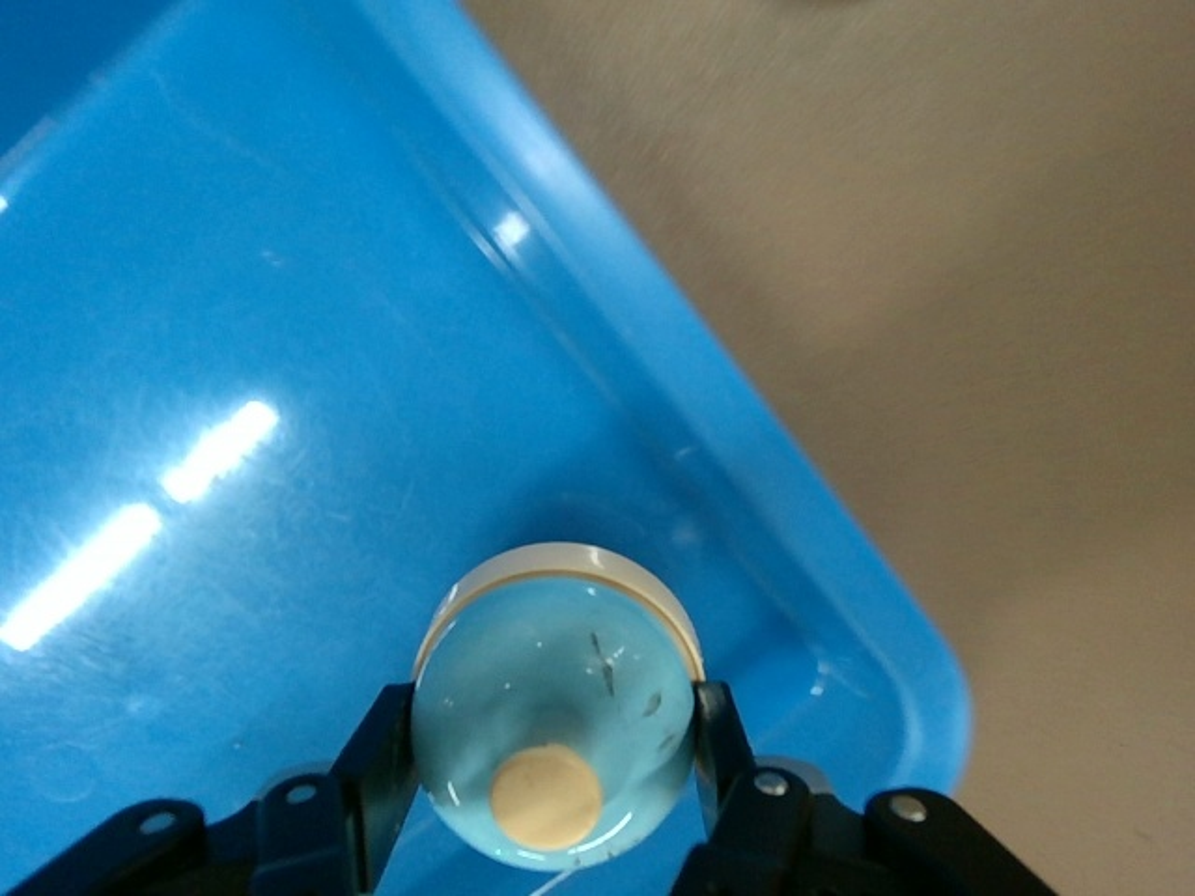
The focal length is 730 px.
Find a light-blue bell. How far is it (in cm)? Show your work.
Pixel: (553, 721)
Edge pixels: (413, 697), (694, 717)
Size in the image = √((694 − 413)² + (717 − 697)²) = 282 px
Actual size ≈ 5.3 cm
Distance from the camera = focal length × actual size / size in the image = 730 × 5.3 / 282 = 13.7 cm
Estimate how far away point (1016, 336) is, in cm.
17.0
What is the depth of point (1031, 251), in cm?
16.6
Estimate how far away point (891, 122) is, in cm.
15.9
